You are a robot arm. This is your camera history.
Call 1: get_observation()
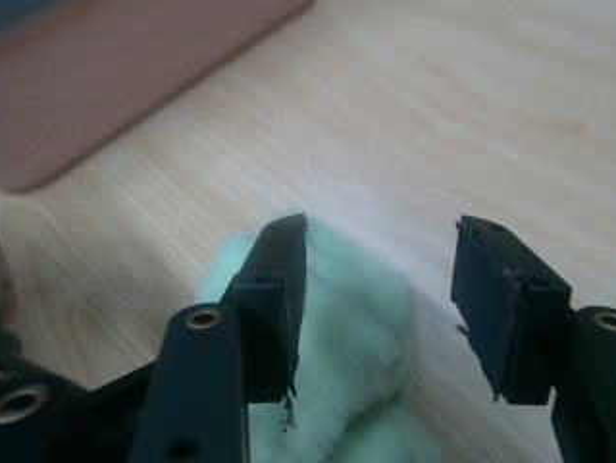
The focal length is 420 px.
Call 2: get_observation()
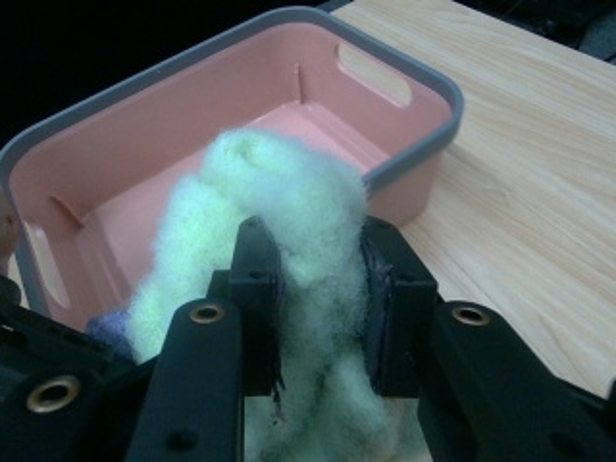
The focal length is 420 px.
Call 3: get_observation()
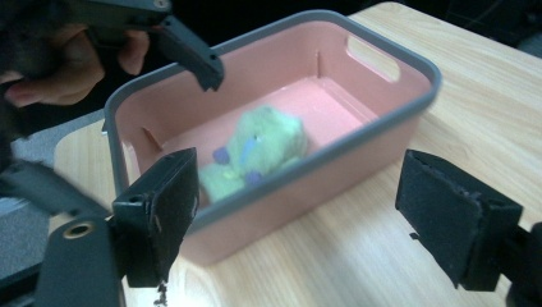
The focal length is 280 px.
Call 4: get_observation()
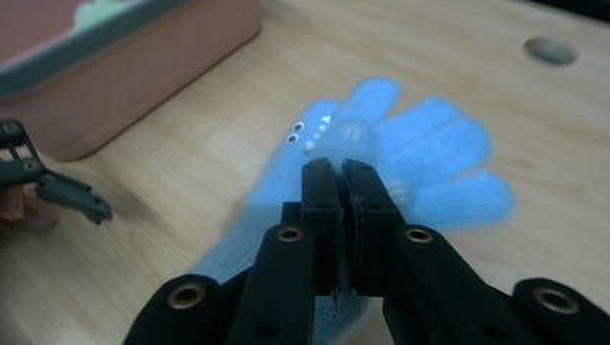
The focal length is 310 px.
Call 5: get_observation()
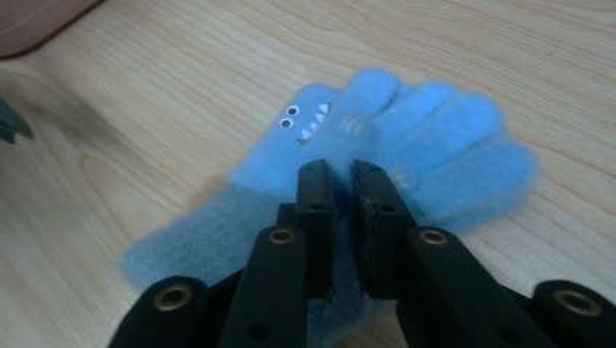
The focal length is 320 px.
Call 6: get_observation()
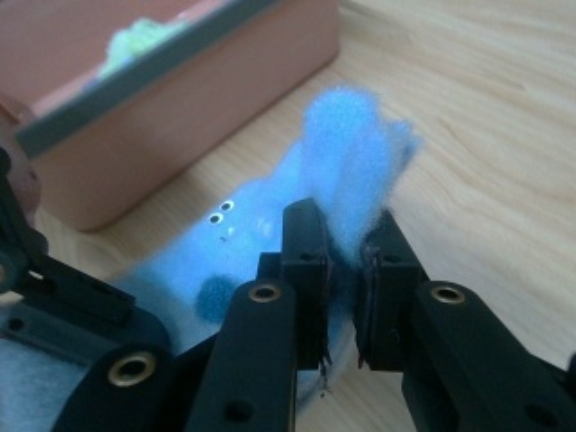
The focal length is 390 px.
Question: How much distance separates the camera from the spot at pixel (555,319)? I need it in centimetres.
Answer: 17.8 cm

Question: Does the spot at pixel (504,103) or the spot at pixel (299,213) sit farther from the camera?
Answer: the spot at pixel (504,103)

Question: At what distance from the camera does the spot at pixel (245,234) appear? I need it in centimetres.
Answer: 11.4 cm

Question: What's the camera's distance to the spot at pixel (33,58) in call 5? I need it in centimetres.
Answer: 17.7 cm

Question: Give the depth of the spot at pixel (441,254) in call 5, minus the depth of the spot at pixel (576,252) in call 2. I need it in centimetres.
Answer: -22.3 cm

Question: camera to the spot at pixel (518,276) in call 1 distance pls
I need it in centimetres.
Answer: 7.1 cm

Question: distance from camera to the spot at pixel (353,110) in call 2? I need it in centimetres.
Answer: 35.6 cm

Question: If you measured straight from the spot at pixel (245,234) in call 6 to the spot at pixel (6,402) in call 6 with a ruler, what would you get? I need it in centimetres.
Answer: 6.7 cm

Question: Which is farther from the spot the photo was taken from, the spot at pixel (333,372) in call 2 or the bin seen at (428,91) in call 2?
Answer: the bin seen at (428,91) in call 2

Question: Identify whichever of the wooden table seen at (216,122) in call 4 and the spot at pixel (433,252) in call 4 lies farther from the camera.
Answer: the wooden table seen at (216,122) in call 4

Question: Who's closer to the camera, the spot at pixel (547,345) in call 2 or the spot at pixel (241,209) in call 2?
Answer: the spot at pixel (241,209) in call 2

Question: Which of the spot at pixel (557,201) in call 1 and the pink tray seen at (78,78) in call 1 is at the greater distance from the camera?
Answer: the pink tray seen at (78,78) in call 1

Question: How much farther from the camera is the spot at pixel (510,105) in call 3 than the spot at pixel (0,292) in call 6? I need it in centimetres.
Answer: 22.2 cm

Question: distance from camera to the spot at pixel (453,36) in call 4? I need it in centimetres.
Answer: 34.2 cm

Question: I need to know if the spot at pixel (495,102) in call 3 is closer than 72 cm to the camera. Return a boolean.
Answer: true

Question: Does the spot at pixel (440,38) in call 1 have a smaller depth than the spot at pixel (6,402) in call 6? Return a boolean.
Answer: false

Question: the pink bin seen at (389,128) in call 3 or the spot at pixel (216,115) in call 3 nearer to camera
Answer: the pink bin seen at (389,128) in call 3

